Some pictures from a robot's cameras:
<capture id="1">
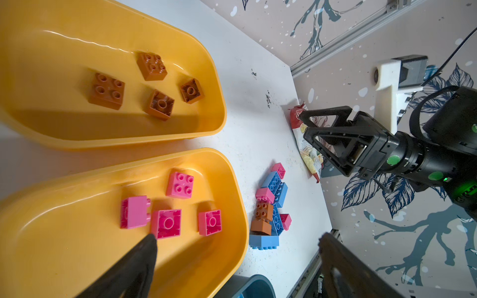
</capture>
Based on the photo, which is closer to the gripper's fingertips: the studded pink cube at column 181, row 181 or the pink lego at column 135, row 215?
the pink lego

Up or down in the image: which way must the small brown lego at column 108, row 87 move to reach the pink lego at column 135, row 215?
down

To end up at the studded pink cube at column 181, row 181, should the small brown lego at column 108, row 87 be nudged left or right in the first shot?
right

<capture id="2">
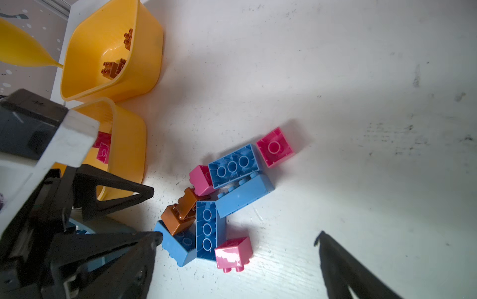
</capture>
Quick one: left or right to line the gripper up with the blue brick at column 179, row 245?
left

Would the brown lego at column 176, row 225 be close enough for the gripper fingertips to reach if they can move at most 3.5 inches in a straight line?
no

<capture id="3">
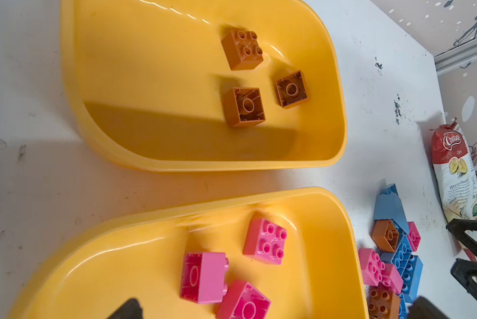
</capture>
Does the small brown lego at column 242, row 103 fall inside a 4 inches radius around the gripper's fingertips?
no

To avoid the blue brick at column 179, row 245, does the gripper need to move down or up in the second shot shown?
up

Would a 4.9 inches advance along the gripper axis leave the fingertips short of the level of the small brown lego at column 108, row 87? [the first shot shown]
yes

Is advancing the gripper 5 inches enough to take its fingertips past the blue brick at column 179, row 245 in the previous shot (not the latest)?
yes

